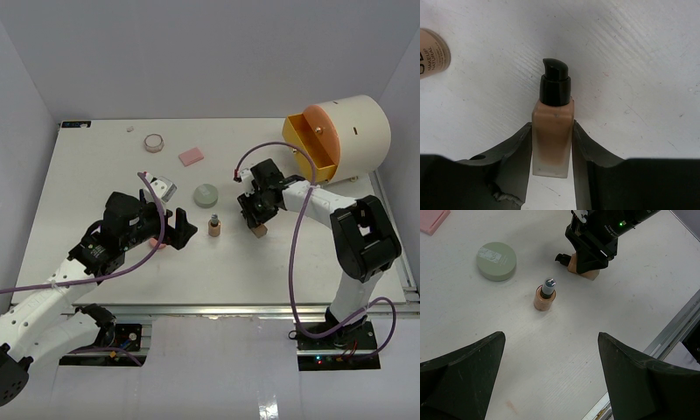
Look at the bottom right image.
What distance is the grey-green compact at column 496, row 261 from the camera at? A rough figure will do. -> around 33 cm
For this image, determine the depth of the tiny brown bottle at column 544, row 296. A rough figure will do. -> around 30 cm
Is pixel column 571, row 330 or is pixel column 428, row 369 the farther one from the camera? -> pixel column 571, row 330
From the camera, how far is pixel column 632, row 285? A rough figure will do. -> around 42 cm
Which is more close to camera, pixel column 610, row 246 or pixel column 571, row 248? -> pixel column 610, row 246
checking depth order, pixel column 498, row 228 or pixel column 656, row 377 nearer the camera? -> pixel column 656, row 377
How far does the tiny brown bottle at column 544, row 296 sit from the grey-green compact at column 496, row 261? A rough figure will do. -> around 13 cm
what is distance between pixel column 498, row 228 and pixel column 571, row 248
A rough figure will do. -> around 17 cm
